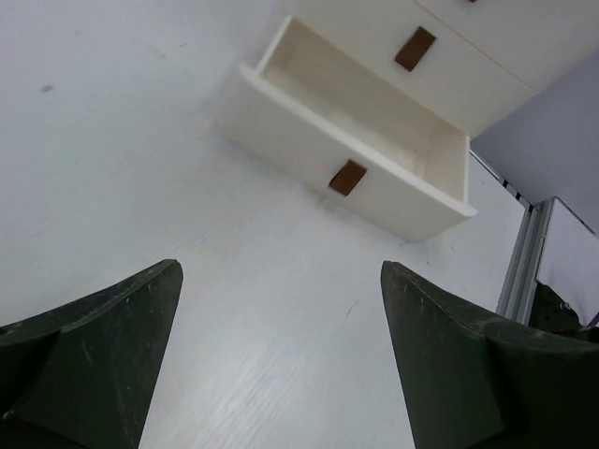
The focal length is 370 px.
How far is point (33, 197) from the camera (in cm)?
26.5
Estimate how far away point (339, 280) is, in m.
0.354
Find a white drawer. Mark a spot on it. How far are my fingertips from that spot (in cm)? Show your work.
Where the fingertips would meet: pixel (279, 269), depth ~ 14.9 cm
White drawer: pixel (314, 88), depth ~ 44.3 cm
Ahead = object depth - fingertip depth = 44.3 - 14.9 = 29.4 cm
Right of the fingertips ~ 3.3 cm
Down from the fingertips ~ -18.6 cm
Distance = sqrt(ahead**2 + right**2 + down**2) = sqrt(29.4**2 + 3.3**2 + (-18.6)**2) = 34.9 cm
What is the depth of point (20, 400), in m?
0.065
